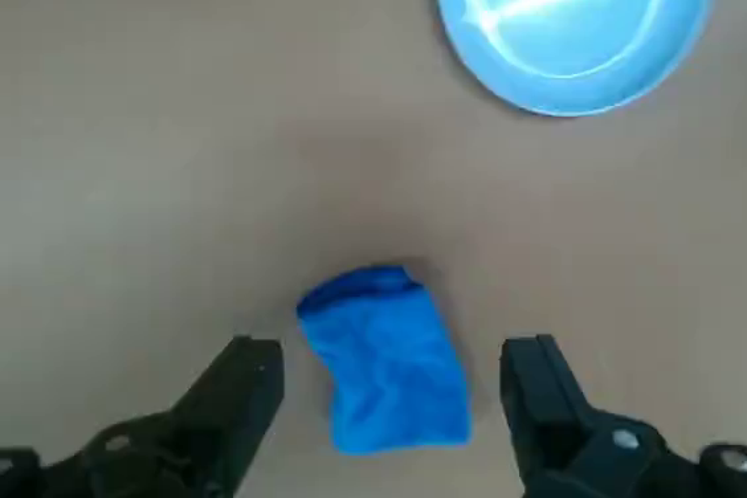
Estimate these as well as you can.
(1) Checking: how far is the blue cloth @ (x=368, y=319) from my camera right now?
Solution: 39.6 cm
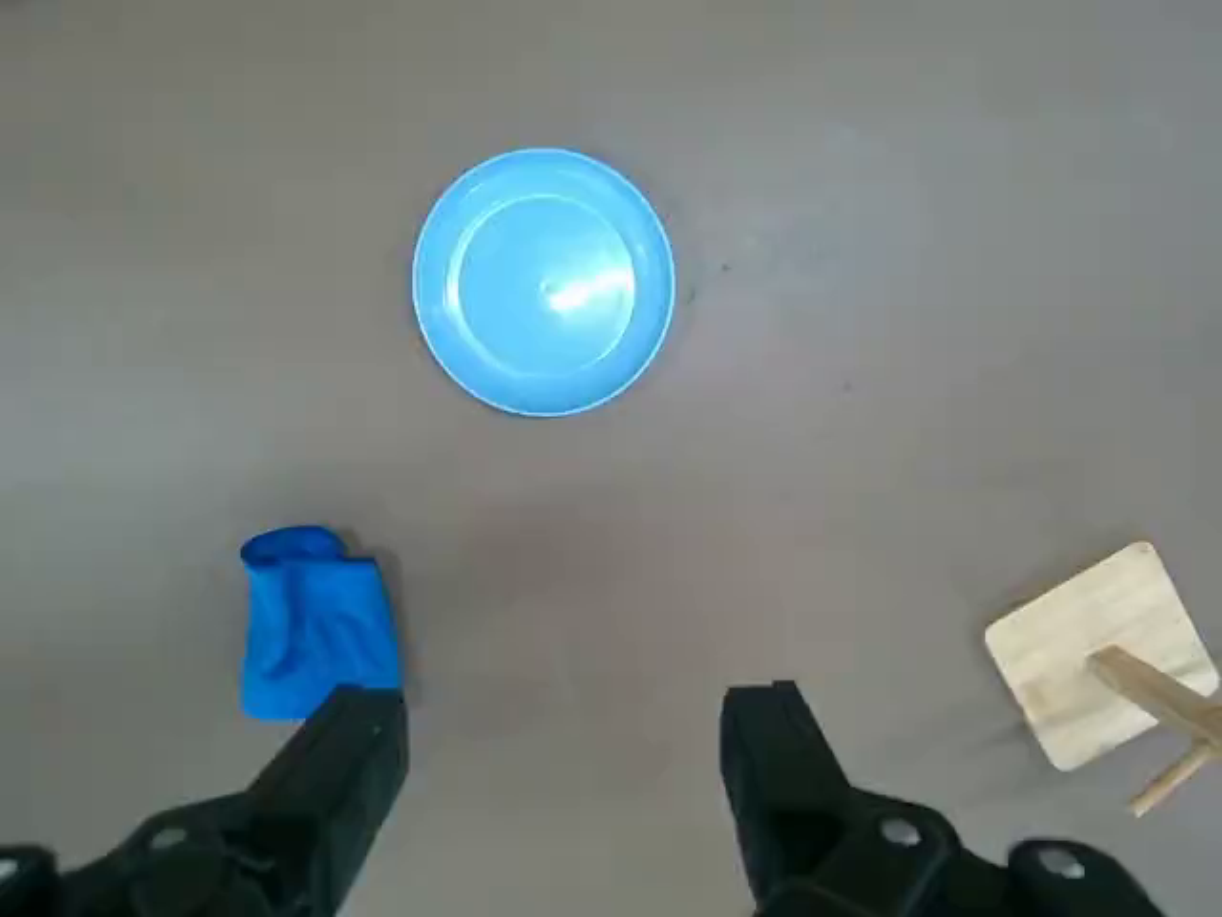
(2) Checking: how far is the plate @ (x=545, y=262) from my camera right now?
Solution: 56.8 cm
